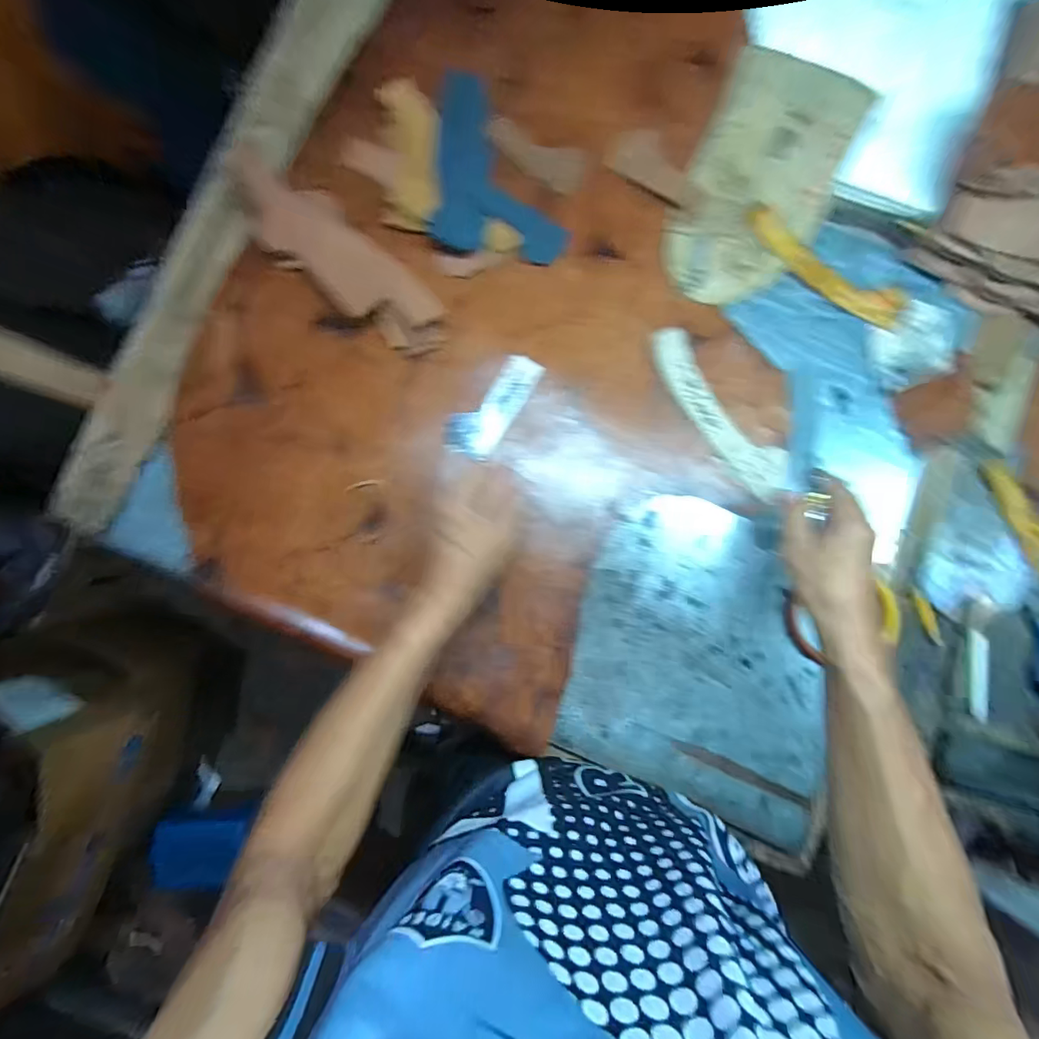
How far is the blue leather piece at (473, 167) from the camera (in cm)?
54.3
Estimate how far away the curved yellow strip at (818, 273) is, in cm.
52.8
